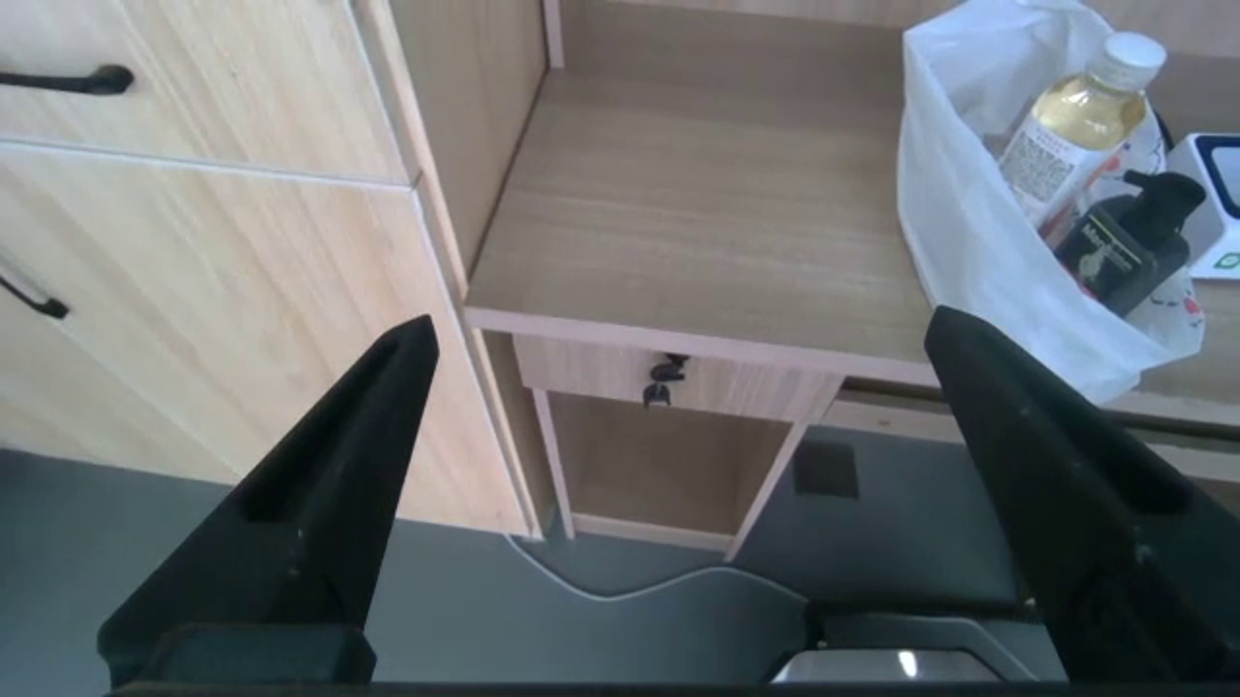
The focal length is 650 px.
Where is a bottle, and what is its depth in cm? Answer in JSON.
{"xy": [1087, 113], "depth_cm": 42.5}
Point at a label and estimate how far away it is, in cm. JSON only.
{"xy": [1049, 165], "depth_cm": 45.3}
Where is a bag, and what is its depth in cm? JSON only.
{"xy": [989, 55], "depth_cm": 55.6}
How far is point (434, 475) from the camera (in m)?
0.840
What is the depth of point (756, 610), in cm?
104.9
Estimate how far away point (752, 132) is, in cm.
61.8
